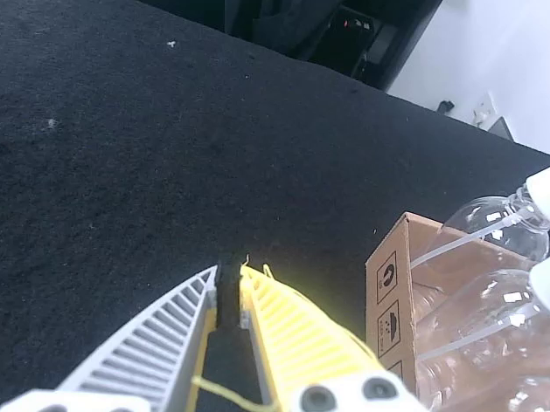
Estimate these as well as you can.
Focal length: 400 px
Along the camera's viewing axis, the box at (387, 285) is 9 inches out.
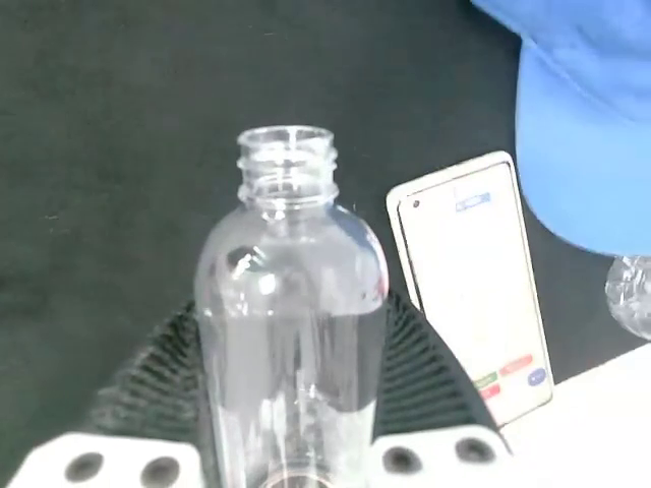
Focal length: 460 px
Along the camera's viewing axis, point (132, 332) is 8 inches out.
